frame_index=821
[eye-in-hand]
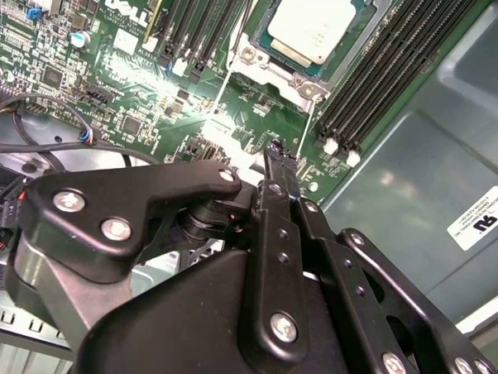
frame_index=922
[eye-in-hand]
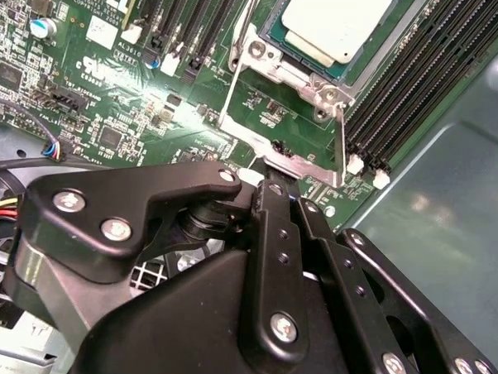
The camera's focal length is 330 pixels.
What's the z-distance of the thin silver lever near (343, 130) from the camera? The camera is 191 mm from the thin silver lever near (343, 130).
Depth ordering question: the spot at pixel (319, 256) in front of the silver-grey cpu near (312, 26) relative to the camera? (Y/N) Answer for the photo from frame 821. Y.
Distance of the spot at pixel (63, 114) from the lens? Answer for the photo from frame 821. The camera is 232 mm from the spot at pixel (63, 114).
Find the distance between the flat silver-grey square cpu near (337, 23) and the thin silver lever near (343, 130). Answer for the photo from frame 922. Straight line: 59 mm.
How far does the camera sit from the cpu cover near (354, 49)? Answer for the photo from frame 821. The cpu cover near (354, 49) sits about 210 mm away.
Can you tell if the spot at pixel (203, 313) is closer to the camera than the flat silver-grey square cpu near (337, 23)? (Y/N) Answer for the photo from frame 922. Y.
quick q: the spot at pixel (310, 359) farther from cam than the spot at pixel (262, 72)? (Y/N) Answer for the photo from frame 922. N.
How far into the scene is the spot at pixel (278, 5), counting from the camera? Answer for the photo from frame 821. It's about 191 mm away.
